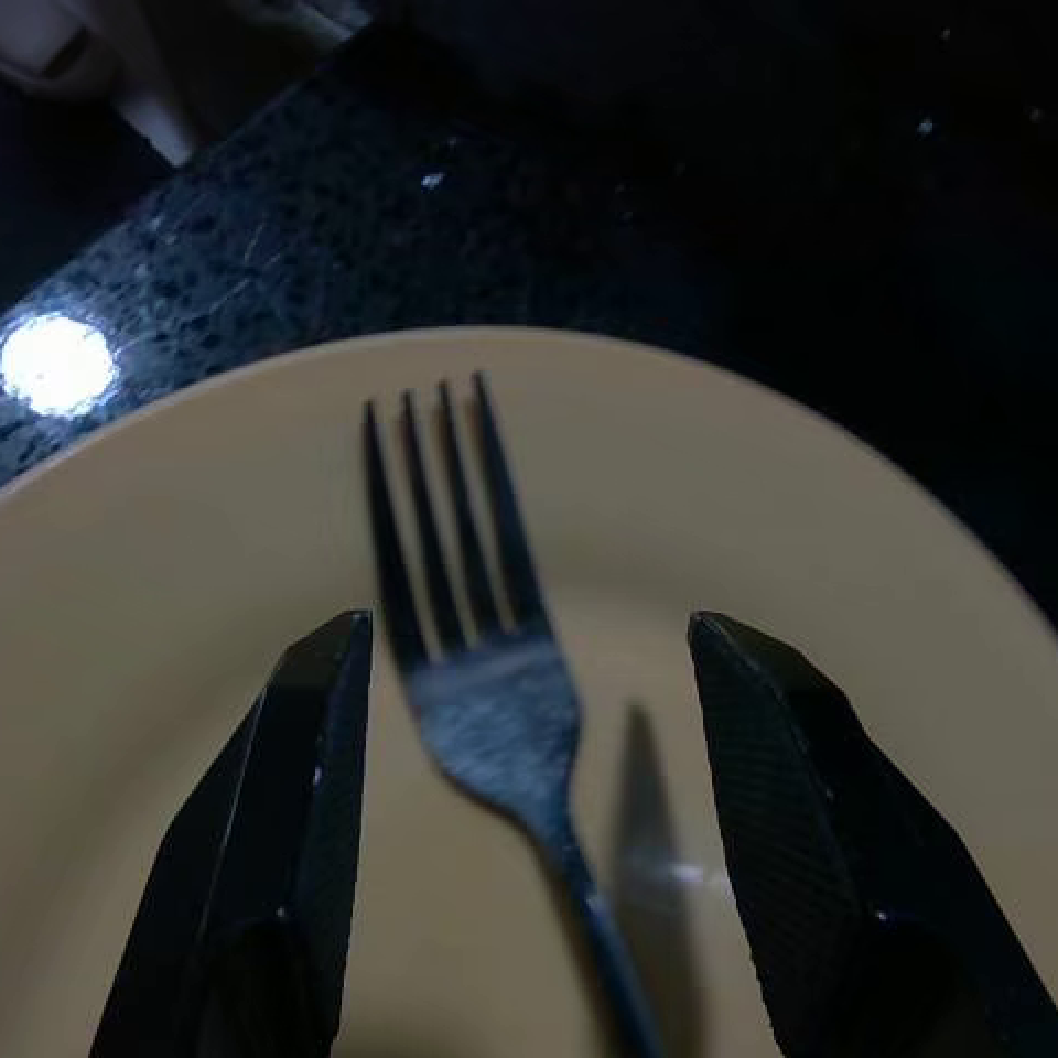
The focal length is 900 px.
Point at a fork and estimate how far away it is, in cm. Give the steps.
Pixel: (492, 699)
Edge pixels: (431, 752), (579, 709)
Size in pixels = sqrt((579 - 431)^2 + (752 - 709)^2) = 154 px
Actual size ≈ 2.2 cm
Depth = focal length * actual size / size in pixels = 900 * 2.2 / 154 = 12.9 cm
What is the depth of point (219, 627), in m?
0.12
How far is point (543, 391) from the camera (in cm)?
12.6
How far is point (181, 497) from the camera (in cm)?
11.3
